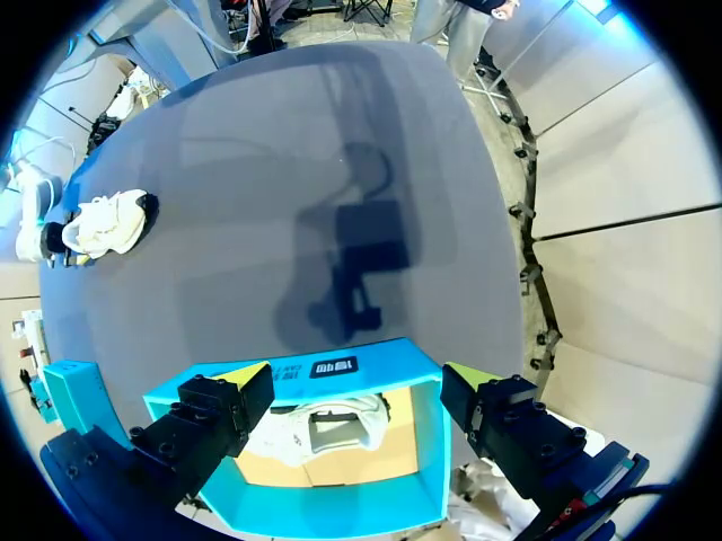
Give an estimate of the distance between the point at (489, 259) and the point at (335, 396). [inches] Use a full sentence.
Measured in 3D, the distance from the point at (489, 259) to the point at (335, 396) is 12.7in.
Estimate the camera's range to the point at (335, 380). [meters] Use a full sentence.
In camera coordinates, the point at (335, 380) has a depth of 0.232m.
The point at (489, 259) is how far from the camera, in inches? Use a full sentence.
The depth of the point at (489, 259) is 14.2in.
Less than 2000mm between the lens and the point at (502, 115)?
Yep.
